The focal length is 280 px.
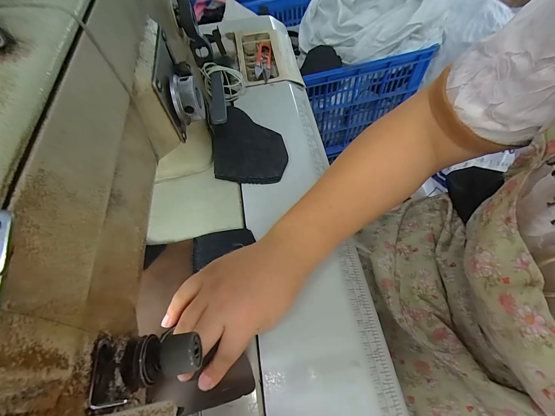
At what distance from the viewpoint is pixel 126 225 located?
16.7 centimetres

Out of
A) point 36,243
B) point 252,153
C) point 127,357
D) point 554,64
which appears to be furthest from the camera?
point 252,153

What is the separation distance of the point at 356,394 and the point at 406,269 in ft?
0.77

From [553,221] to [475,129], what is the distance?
92 mm

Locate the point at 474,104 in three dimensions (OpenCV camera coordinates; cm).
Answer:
(16.6, -8.7, 23.5)

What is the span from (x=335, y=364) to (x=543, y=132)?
0.25m

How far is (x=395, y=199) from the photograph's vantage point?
0.939 feet

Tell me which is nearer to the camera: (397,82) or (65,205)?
(65,205)

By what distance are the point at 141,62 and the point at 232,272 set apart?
0.17 meters

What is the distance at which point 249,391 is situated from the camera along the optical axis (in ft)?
0.79

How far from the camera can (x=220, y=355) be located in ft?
0.75

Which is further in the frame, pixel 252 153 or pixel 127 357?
pixel 252 153

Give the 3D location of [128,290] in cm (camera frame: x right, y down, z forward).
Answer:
(-8.5, 4.7, 15.9)

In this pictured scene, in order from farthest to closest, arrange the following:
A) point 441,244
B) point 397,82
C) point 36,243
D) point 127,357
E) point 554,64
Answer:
point 397,82
point 441,244
point 554,64
point 127,357
point 36,243

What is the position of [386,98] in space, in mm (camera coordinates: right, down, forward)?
(301, -301, 768)

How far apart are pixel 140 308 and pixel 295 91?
1.218ft

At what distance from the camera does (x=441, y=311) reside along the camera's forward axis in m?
0.39

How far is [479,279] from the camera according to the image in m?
0.24

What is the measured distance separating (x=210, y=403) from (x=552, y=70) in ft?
1.17

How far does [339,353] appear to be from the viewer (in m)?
0.26

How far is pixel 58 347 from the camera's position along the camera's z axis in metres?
0.10

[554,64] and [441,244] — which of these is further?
[441,244]

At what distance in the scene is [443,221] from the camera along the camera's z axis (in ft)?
1.45
